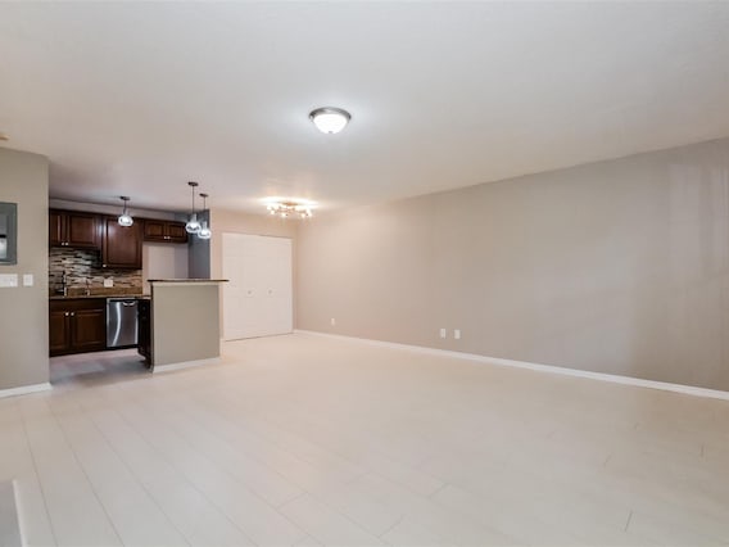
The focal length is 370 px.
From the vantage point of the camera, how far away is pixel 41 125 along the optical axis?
10.7 feet

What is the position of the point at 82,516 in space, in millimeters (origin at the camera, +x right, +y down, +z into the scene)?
(-1415, 1223, 1867)

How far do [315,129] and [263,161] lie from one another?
1155 mm

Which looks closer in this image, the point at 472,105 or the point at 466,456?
the point at 466,456

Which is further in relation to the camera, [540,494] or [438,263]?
[438,263]

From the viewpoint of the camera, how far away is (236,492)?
2065 mm

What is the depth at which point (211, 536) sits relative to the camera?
1.71 metres

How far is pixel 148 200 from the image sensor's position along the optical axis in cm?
639

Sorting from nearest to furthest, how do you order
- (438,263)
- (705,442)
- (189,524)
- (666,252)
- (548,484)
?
(189,524) < (548,484) < (705,442) < (666,252) < (438,263)

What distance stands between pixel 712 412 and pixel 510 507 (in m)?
2.64

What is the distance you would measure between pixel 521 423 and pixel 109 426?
3.36 m

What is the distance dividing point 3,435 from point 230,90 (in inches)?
123

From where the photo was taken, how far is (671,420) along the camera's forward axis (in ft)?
9.97

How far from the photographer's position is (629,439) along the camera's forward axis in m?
2.69

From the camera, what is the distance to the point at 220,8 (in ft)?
6.14

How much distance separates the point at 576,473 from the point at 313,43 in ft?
9.92

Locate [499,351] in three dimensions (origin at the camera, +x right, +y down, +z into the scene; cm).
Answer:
(190, 108, 510)

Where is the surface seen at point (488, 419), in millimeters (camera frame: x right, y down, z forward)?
(1060, 1244, 3119)

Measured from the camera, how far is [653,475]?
7.23ft

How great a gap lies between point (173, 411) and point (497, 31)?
380cm

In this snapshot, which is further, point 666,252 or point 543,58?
point 666,252

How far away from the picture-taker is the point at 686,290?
3.75 meters

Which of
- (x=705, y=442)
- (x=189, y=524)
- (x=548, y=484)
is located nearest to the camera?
(x=189, y=524)
